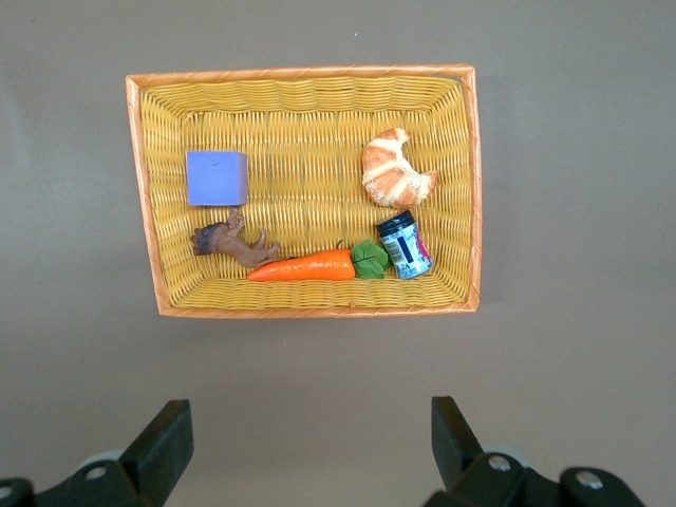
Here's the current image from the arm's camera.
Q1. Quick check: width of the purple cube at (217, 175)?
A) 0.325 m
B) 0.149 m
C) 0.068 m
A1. C

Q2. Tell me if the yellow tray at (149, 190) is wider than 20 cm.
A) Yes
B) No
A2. A

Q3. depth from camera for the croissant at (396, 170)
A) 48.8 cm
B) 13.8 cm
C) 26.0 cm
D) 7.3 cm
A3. A

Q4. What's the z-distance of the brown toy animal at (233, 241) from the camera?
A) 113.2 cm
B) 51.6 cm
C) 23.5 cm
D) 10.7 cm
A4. B

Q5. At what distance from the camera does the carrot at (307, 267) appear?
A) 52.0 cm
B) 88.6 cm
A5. A

